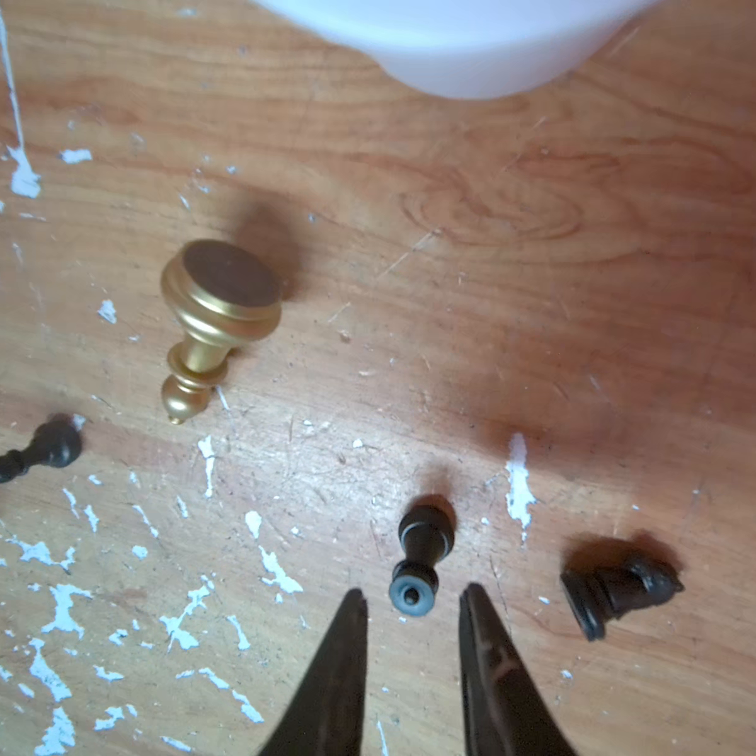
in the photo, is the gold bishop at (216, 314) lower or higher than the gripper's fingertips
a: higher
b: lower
a

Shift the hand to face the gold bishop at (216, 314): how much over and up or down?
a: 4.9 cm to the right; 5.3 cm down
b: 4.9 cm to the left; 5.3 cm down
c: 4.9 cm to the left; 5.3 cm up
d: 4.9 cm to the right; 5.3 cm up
c

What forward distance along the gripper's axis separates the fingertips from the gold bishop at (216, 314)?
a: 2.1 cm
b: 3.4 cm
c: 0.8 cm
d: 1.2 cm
b

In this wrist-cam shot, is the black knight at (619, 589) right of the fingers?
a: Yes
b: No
a

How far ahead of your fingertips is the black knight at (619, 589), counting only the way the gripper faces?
1.8 cm

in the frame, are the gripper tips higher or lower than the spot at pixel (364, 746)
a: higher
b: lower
a

